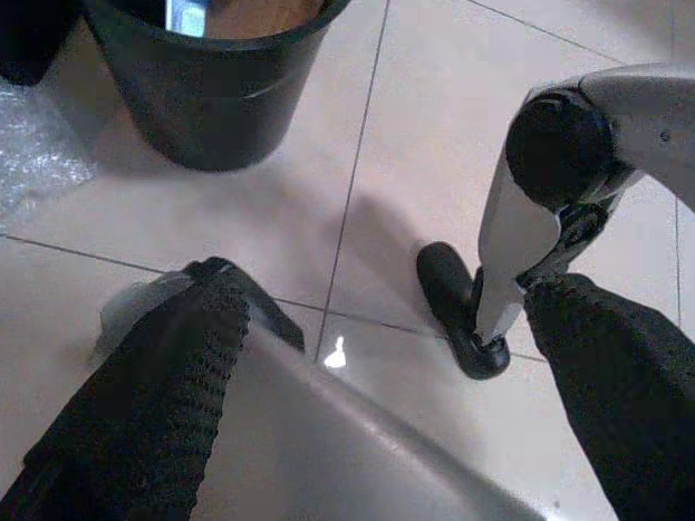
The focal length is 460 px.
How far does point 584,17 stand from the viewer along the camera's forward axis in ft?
2.679

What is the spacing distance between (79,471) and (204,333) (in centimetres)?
3.0

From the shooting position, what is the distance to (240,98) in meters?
0.435

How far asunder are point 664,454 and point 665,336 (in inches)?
0.72

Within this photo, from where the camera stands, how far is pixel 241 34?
0.476 m

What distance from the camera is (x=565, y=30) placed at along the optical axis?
797 mm

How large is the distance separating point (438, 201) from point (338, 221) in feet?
0.510

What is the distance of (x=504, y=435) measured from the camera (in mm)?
604

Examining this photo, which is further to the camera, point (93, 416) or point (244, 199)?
point (244, 199)

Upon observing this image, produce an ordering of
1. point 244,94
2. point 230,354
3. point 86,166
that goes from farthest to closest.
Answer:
point 86,166 → point 244,94 → point 230,354

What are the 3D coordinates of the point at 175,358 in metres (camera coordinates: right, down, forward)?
(-0.027, 0.016, 0.072)

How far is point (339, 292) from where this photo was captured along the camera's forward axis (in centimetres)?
60.1

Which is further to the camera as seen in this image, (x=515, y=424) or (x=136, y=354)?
(x=515, y=424)

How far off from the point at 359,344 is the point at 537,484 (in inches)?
11.74

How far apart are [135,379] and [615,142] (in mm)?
299

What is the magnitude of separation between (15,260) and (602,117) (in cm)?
56.4

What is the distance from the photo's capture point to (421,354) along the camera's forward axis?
0.608 metres

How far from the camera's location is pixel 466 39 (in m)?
0.733

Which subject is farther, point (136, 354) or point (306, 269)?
point (306, 269)

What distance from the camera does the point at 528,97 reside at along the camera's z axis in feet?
1.063

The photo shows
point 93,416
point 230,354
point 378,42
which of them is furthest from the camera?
point 378,42

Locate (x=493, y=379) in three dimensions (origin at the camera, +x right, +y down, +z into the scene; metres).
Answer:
(0.200, 0.164, 0.620)

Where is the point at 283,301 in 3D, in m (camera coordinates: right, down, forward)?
(-0.081, 0.053, 0.580)
